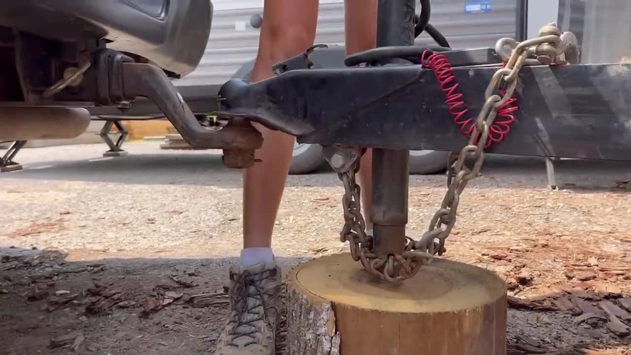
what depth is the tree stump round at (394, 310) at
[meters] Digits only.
1.32

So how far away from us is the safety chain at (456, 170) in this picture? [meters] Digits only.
1.20

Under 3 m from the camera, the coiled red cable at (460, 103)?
Yes.

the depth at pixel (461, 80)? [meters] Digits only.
1.18

